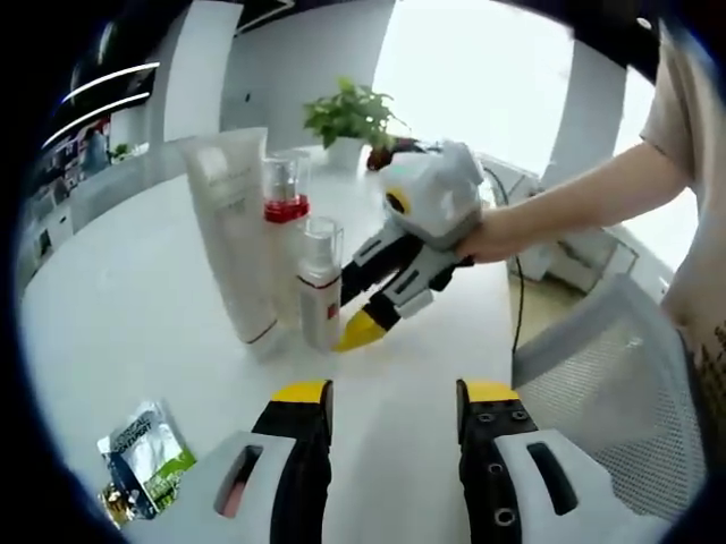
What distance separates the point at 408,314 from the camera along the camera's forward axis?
202 millimetres

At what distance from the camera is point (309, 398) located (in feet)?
0.290

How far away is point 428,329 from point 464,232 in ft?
0.394

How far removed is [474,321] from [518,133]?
212.3cm

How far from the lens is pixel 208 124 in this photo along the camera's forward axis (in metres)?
1.599

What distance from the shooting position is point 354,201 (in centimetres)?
54.9

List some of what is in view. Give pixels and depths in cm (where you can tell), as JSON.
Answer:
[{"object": "tall white tube", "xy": [233, 238], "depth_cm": 12.2}, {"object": "grey mesh chair", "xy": [600, 363]}, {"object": "potted plant", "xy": [346, 113], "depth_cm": 68.7}, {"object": "small bottle", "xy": [320, 283], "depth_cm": 16.5}]

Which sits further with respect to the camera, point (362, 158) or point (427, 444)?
point (362, 158)

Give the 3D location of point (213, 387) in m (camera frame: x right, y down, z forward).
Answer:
(-0.153, 0.095, 0.155)

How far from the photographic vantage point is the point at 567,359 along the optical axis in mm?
194

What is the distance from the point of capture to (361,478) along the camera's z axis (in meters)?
0.128

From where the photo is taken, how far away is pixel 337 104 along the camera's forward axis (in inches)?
26.88

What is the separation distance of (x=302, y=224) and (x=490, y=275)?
1.061 feet

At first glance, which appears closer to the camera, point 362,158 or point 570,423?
point 570,423

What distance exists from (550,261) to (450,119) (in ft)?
5.125

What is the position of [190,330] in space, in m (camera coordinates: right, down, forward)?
(-0.212, 0.055, 0.189)

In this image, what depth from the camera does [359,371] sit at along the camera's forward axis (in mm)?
207

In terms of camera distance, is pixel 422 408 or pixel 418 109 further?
pixel 418 109
